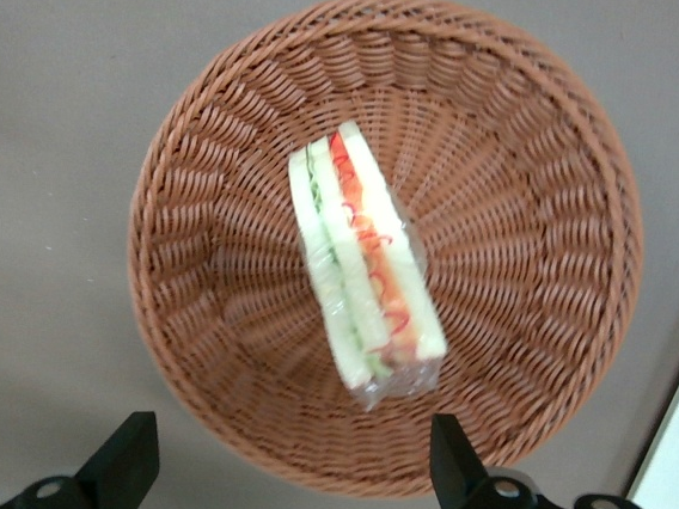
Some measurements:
(1) So how much further back is the spot at (68, 365) than the spot at (190, 252), then? Answer in a sentence.
Solution: My estimate is 4.5 cm.
(2) Are the camera and the spot at (78, 265) more than 72 cm apart?
Solution: Nope.
(3) Based on this photo, what's the distance between the spot at (494, 200) and the spot at (190, 252)? Tell me briefly.
Solution: Just about 19.5 cm.
(4) How far does the camera sit from the spot at (494, 200)? Tell me briefly.
Solution: Roughly 29.2 cm from the viewpoint.
(5) Estimate depth: the spot at (507, 8). Tell me briefly.
Solution: Looks like 29.0 cm.
(6) Estimate the true distance between the spot at (78, 265) and the spot at (662, 414). Answer in a sentence.
Solution: My estimate is 43.3 cm.
(7) The spot at (201, 296) is less than 60 cm from camera, true?
Solution: Yep.
(8) the depth at the spot at (662, 414)? Answer in a sentence.
Solution: The camera is 33.1 cm from the spot at (662, 414).
